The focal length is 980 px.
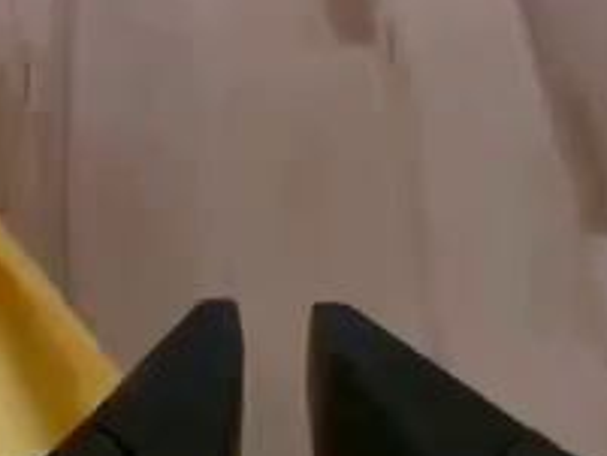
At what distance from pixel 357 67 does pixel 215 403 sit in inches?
8.39

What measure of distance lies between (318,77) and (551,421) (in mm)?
110

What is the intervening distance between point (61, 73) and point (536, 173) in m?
0.132

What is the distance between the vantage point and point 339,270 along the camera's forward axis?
0.241m

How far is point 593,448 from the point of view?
0.232m

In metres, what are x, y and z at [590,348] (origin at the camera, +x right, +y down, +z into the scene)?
(0.069, 0.029, 0.248)

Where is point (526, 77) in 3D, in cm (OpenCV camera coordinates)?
(6.5, -4.5, 29.7)

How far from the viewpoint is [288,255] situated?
240mm

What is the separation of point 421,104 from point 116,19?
8.9cm

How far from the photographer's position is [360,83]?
0.279 meters

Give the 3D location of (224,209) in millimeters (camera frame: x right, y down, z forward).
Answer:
(-20, -5, 242)

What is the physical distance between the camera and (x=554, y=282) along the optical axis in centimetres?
25.7

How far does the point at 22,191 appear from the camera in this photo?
0.746ft

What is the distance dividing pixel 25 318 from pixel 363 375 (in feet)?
0.419

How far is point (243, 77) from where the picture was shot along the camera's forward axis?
266 mm

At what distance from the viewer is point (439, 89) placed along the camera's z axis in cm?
28.5

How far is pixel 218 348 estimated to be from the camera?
9.1 cm

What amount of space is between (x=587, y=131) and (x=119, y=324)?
0.500ft
